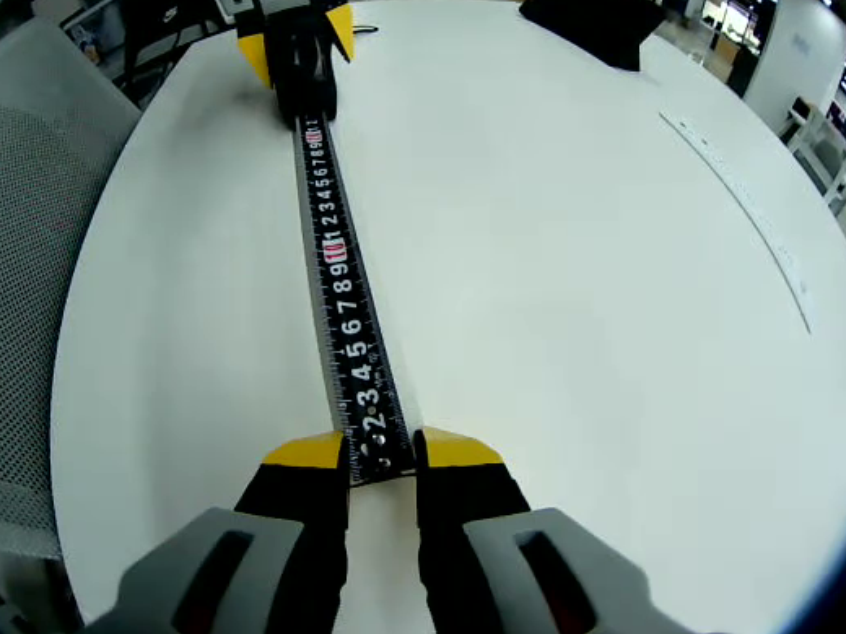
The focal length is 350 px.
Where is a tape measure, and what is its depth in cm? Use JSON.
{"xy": [357, 374], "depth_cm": 13.1}
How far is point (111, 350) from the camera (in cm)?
15.0
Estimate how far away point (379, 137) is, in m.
0.23
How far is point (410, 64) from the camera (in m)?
0.30
